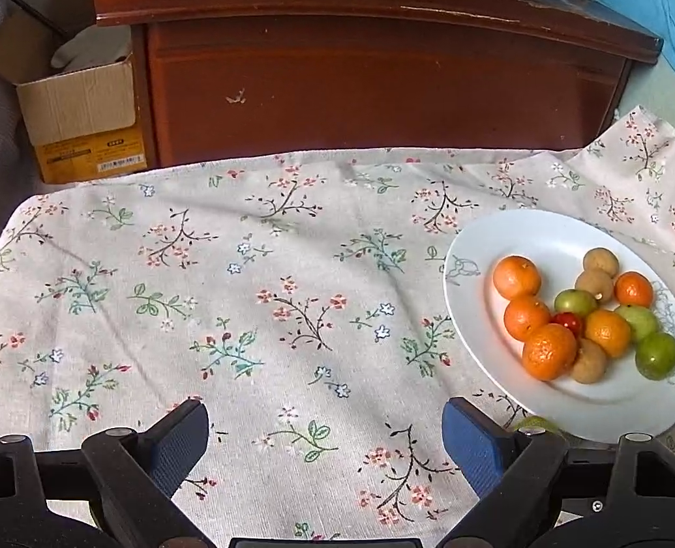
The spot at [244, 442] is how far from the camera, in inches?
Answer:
Roughly 9.1 in.
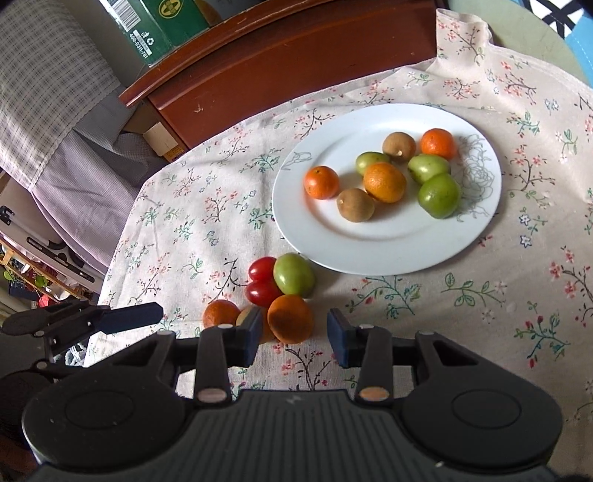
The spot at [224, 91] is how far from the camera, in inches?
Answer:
Roughly 13.1 in.
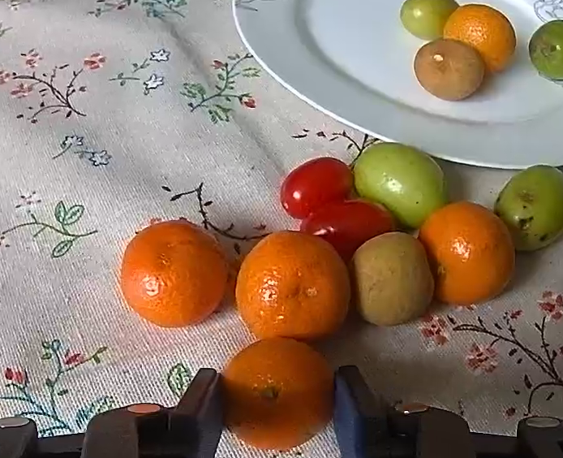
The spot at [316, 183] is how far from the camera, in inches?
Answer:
Roughly 8.0 in.
